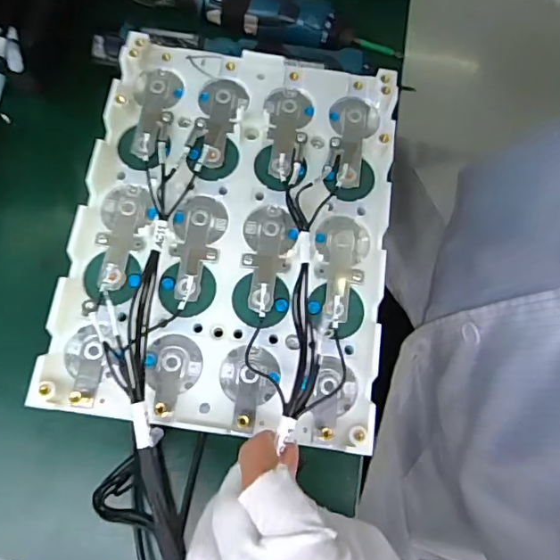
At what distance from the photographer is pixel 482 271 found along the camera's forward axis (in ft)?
1.29

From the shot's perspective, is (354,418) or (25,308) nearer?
(354,418)

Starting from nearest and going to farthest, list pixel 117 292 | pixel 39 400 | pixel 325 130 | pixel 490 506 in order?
pixel 39 400 < pixel 117 292 < pixel 325 130 < pixel 490 506

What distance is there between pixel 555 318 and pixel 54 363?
290 mm

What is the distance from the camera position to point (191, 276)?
292 millimetres

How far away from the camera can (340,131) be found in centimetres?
32.4

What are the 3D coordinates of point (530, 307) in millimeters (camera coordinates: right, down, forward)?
(162, 17, 340)

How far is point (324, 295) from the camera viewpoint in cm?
29.6

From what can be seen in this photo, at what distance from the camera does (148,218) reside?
30.2 centimetres

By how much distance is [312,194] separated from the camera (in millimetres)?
302

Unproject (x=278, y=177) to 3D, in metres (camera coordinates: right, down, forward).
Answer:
(-0.001, -0.062, 0.314)

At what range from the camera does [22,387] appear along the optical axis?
1.424 ft

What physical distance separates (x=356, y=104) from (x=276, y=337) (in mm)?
160

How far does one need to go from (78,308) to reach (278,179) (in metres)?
0.14

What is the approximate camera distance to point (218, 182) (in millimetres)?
310

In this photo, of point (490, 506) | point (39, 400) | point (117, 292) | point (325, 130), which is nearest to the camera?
point (39, 400)

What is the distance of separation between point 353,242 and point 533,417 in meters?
0.15

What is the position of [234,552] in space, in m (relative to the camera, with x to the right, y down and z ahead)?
(-0.017, 0.103, 0.200)

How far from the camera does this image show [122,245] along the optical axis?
29.5cm

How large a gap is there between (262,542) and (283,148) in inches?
8.51

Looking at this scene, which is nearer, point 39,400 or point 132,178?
point 39,400

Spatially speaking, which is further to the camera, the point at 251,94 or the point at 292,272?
the point at 251,94

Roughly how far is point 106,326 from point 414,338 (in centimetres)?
32.2
